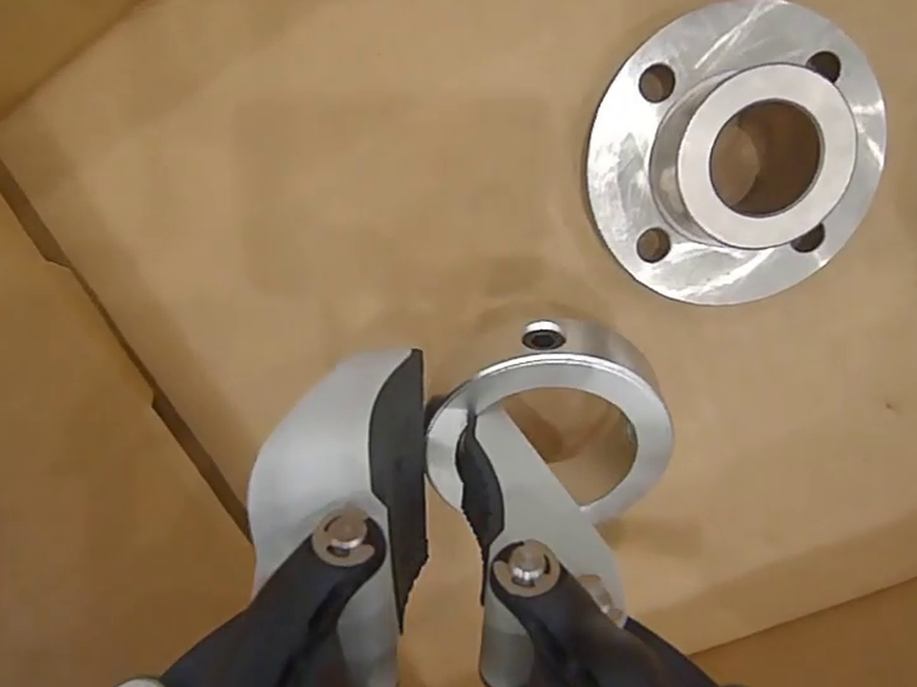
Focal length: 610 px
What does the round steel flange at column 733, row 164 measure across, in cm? 5.6
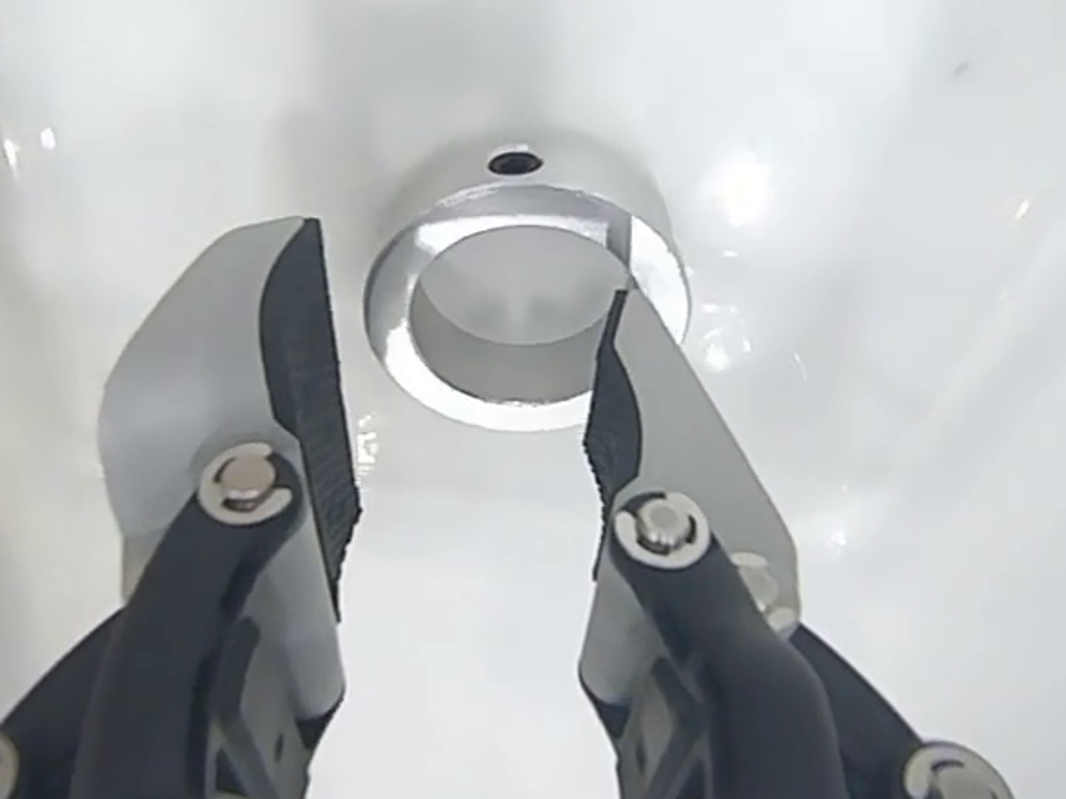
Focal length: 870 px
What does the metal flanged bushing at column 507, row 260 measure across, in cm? 5.1
